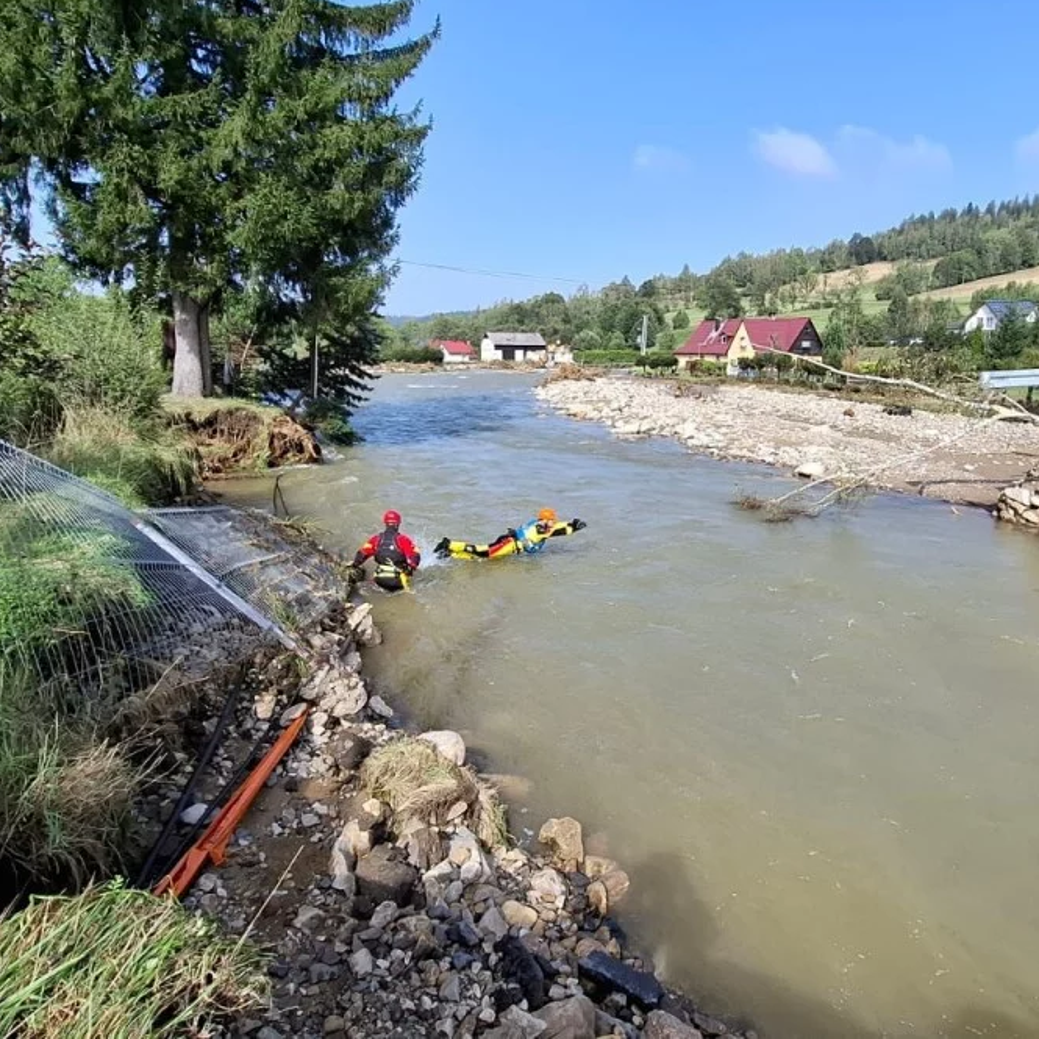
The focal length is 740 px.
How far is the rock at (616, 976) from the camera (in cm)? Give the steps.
Endpoints: (578, 959), (664, 998)
Real size ≈ 38.0 cm
Apparent size = √((664 − 578)² + (998 − 959)²) = 94 px
Distance = focal length × real size / apparent size = 740 × 38.0 / 94 = 299.1 cm
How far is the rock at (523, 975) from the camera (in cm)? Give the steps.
Endpoints: (497, 943), (548, 1000)
Real size ≈ 29.4 cm
Apparent size = √((548 − 497)² + (1000 − 943)²) = 76 px
Distance = focal length × real size / apparent size = 740 × 29.4 / 76 = 286.3 cm
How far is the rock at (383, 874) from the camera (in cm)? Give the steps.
Endpoints: (354, 876), (420, 876)
Real size ≈ 29.1 cm
Apparent size = 420 − 354 = 66 px
Distance = focal length × real size / apparent size = 740 × 29.1 / 66 = 326.3 cm
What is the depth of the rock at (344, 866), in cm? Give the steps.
Endpoints: (343, 836), (341, 892)
Real size ≈ 24.8 cm
Apparent size = √((343 − 341)² + (892 − 836)²) = 56 px
Distance = focal length × real size / apparent size = 740 × 24.8 / 56 = 327.7 cm
